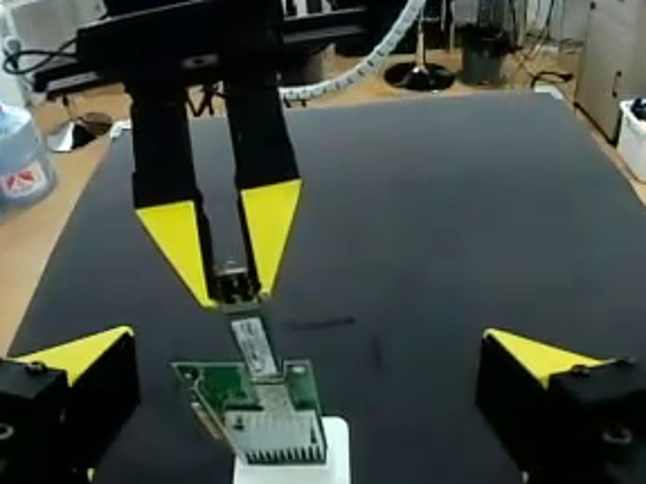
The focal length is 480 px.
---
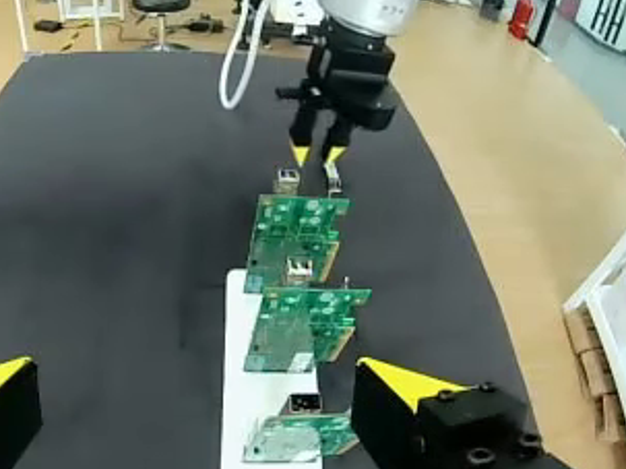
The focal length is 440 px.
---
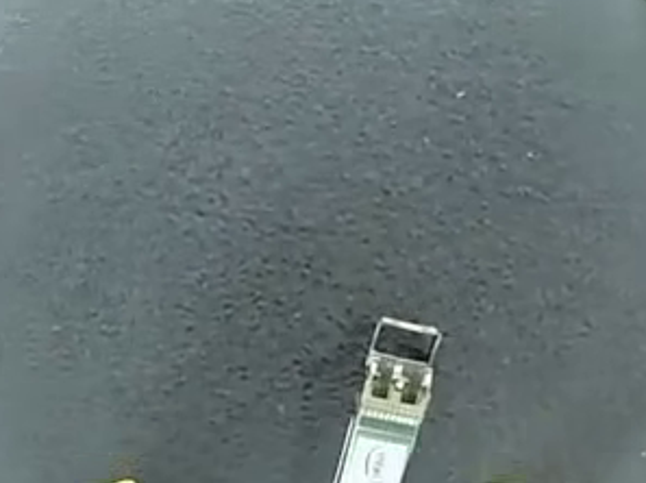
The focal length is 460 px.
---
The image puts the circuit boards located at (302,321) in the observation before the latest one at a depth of twenty-eight centimetres.
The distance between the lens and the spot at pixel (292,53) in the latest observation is eleven centimetres.
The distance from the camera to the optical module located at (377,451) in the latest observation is nine centimetres.
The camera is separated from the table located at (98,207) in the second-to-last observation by forty-four centimetres.
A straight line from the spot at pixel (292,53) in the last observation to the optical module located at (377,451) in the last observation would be ten centimetres long.
